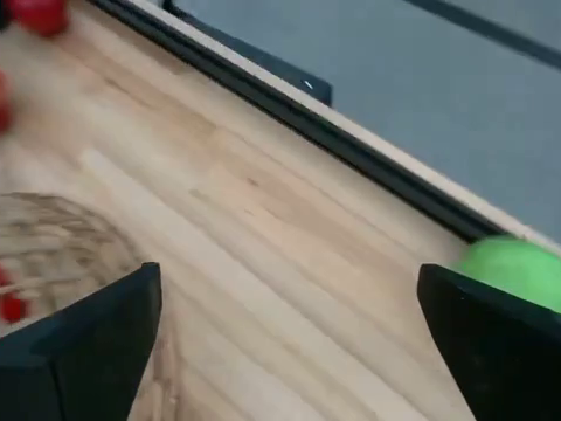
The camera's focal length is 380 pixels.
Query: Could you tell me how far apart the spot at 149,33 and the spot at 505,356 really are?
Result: roughly 465 millimeters
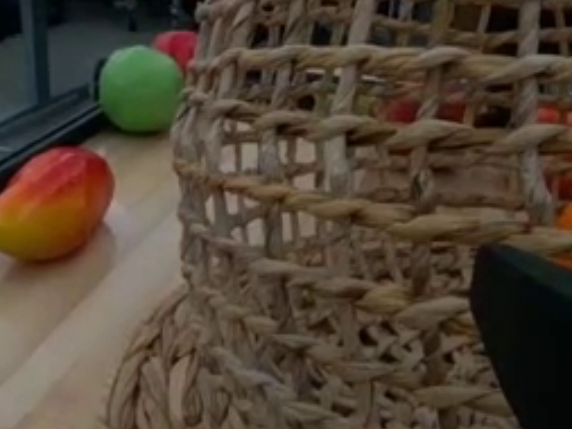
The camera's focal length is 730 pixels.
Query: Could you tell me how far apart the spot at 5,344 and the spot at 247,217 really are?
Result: roughly 217 millimeters
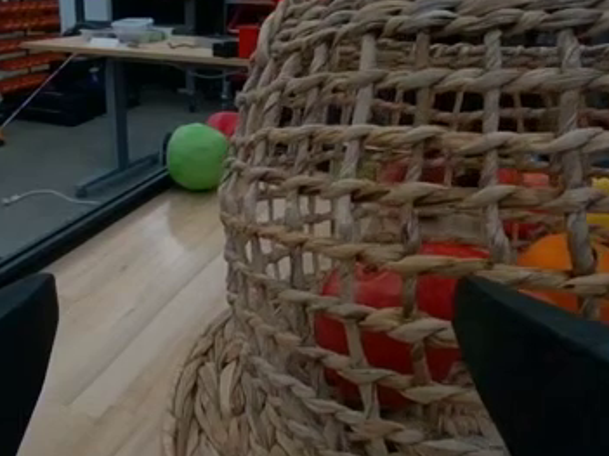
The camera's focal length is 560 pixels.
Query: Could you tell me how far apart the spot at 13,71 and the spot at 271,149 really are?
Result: roughly 3969 millimeters
